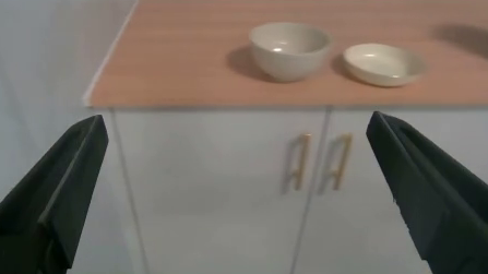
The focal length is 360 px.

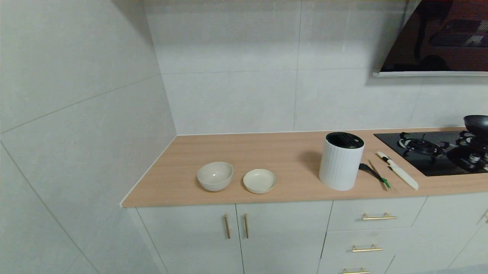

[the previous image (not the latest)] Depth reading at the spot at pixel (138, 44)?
Approximately 29.1 inches.

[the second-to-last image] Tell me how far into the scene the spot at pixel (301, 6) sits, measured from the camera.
Approximately 39.2 inches.

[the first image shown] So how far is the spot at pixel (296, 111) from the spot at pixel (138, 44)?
Approximately 14.4 inches.

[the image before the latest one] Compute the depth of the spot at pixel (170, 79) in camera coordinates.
Approximately 24.1 inches.

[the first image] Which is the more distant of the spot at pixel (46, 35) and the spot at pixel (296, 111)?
The spot at pixel (296, 111).

